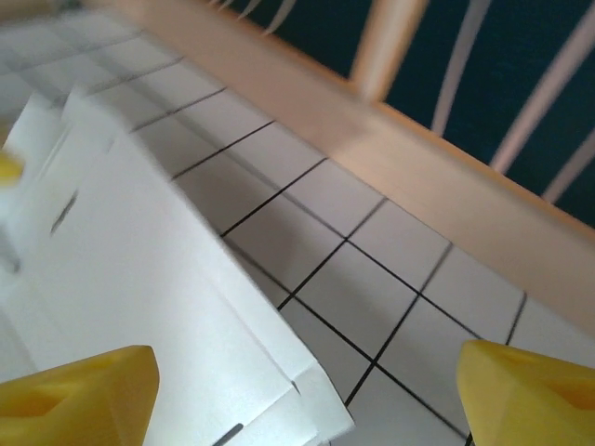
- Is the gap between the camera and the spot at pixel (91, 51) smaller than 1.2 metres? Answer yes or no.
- Yes.
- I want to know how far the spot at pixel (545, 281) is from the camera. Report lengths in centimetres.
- About 40.3 centimetres.
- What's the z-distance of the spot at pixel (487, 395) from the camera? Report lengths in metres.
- About 0.079 metres.
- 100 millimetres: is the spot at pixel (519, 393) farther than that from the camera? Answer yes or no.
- No.
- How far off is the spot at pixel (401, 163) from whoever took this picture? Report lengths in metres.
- About 0.440 metres.
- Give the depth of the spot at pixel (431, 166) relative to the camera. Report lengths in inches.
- About 16.4 inches.
